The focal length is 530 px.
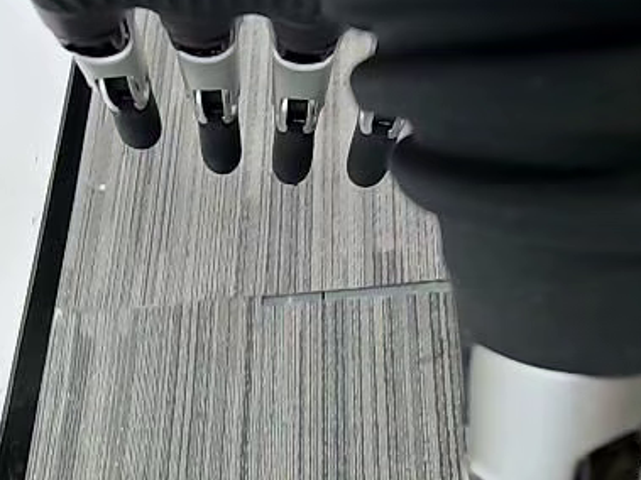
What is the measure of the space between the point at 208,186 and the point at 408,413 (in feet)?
1.345

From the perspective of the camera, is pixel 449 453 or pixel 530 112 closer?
pixel 530 112

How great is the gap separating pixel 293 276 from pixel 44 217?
42.0 cm

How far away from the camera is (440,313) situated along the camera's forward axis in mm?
576

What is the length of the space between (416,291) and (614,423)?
1.750ft

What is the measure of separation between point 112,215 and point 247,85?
0.281 metres

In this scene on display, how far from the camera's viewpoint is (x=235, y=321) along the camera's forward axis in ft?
2.118

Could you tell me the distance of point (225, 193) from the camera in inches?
28.84

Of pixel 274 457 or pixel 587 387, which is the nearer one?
pixel 587 387

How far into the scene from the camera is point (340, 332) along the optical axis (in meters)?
0.599

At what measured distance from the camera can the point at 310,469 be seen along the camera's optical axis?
54.5 cm

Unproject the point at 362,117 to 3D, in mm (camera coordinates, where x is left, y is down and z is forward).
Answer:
(-12, -35, 162)

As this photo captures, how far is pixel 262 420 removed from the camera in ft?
1.911

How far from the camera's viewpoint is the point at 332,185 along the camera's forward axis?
682 millimetres

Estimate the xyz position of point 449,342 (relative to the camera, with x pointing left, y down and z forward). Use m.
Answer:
(-0.131, 0.107, 0.561)

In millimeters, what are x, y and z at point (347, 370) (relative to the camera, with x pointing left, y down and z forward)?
(-29, 145, 578)

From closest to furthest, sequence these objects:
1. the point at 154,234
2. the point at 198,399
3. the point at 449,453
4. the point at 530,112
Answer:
1. the point at 530,112
2. the point at 449,453
3. the point at 198,399
4. the point at 154,234

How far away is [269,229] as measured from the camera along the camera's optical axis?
2.251 feet

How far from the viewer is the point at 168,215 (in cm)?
75.1

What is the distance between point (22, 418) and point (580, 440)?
78.3cm

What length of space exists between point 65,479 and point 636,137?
0.748 metres

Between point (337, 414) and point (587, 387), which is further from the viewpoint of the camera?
point (337, 414)

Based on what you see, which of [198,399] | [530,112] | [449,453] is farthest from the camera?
[198,399]
